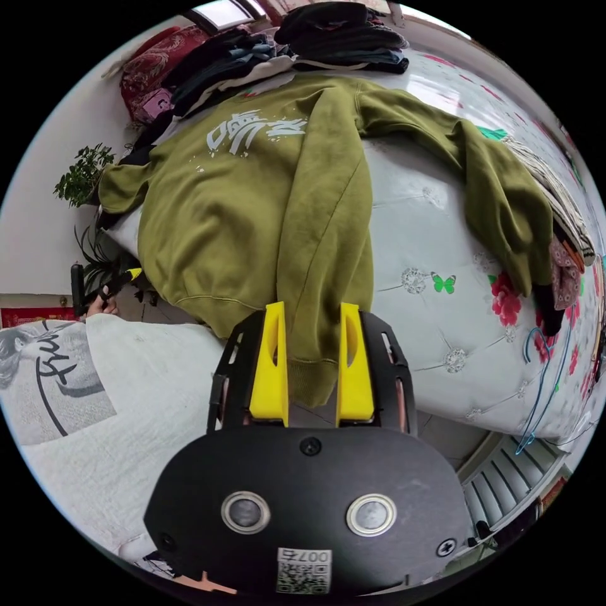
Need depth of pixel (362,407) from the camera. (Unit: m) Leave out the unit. 0.060
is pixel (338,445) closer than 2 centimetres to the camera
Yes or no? no
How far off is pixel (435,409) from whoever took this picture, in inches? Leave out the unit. 7.3
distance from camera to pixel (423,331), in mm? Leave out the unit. 191
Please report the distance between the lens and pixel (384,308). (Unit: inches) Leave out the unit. 8.0
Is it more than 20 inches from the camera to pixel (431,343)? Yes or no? no
